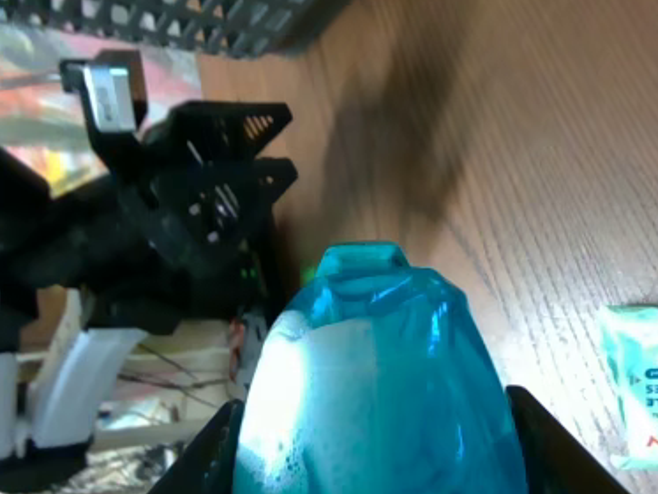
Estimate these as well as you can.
Estimate the true distance between point column 295, row 0 and point column 521, row 32. Give it in centimetres. Just the number.
18.9

Tell me which of point column 574, row 385 and point column 147, row 313 sits nearer to the lens.
point column 574, row 385

Distance from camera: which is greater, point column 295, row 0 or point column 521, row 32?
point column 295, row 0

